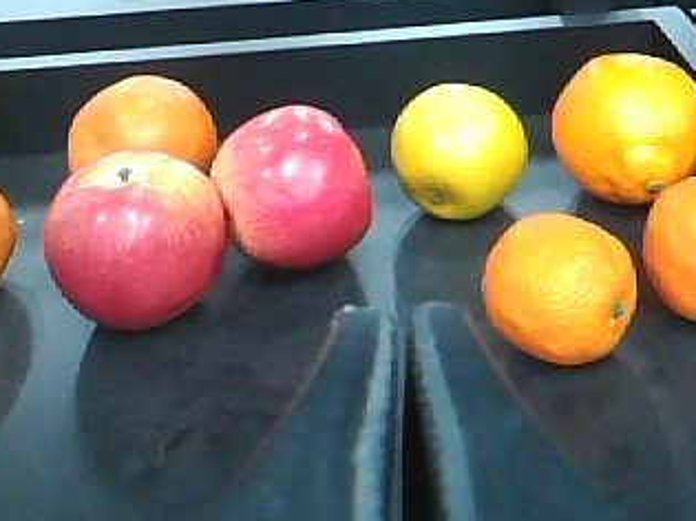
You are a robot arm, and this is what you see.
Operator: How wide does the lemon at <458, 137> measure? Round it.
Robot: Approx. 8 cm
